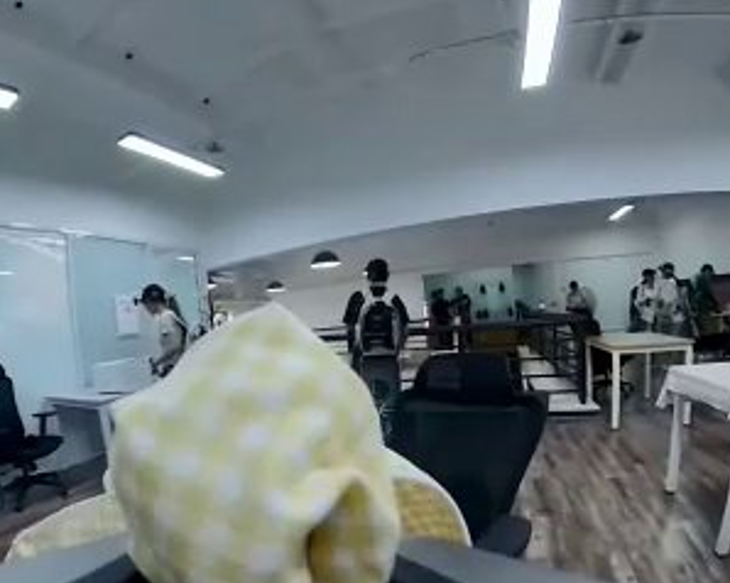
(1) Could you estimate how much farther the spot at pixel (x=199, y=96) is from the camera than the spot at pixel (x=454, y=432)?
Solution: ~2.83 metres
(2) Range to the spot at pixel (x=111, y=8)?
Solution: ~2.52 metres
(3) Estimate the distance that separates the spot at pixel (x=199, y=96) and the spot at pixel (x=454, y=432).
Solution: ~4.77 metres
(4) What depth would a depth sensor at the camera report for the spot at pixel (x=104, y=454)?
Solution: ~3.21 metres
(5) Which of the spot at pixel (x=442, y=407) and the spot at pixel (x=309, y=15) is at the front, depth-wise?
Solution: The spot at pixel (x=442, y=407)
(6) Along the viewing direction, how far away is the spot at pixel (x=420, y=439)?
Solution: ~1.41 metres
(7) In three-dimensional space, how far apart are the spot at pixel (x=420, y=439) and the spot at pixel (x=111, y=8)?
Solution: ~4.23 metres
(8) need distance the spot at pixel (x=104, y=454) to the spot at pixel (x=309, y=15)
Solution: ~5.28 metres
